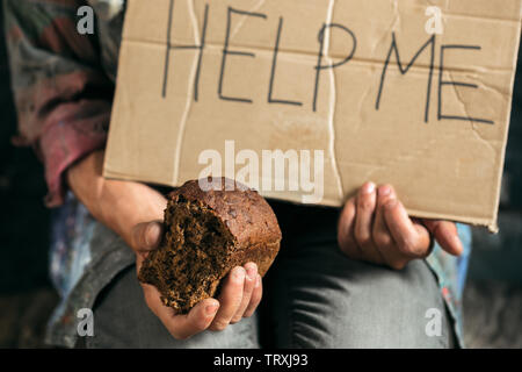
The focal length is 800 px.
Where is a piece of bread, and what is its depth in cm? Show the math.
Position in the image: (209, 241)
Edge pixels: (153, 285), (262, 198)
Size in pixels = √((262 − 153)² + (285 − 198)²) = 139 px
Actual size ≈ 13.0 cm
Distance = focal length × actual size / size in pixels = 800 × 13.0 / 139 = 74.8 cm
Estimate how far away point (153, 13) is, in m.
0.86
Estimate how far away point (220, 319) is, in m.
0.78
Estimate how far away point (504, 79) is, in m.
0.83
